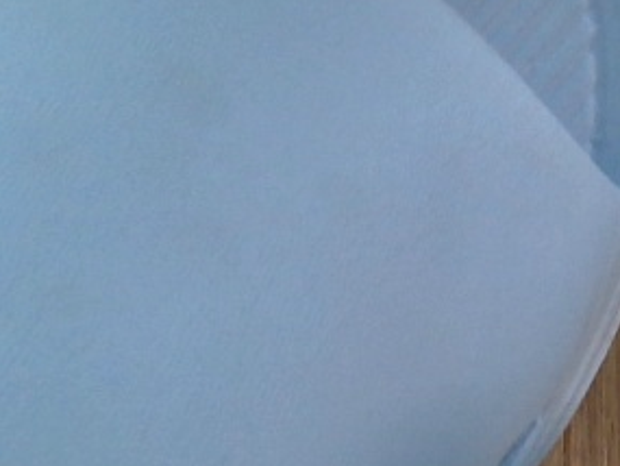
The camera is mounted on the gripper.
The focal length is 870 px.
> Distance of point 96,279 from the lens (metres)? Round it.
0.08
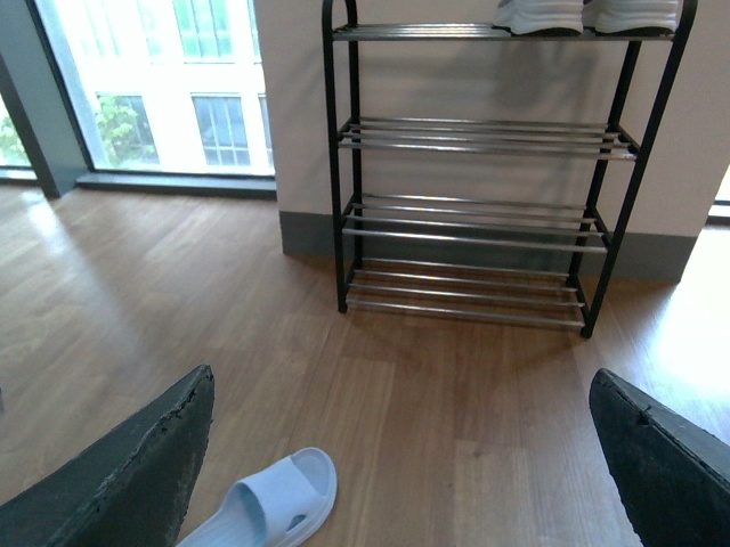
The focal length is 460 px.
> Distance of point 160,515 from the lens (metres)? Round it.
0.08
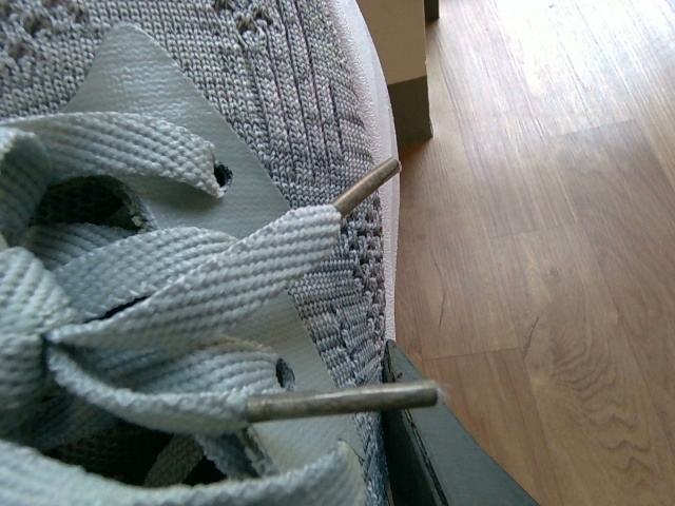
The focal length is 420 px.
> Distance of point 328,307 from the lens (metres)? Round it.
0.08
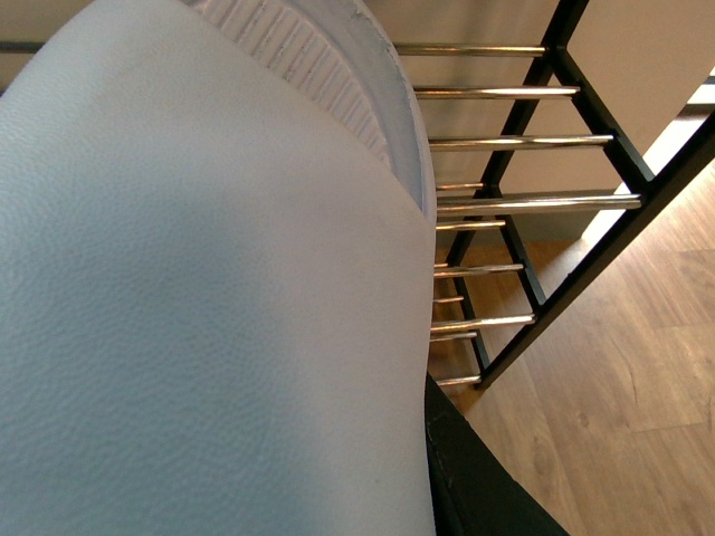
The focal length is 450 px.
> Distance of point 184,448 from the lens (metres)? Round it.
0.06
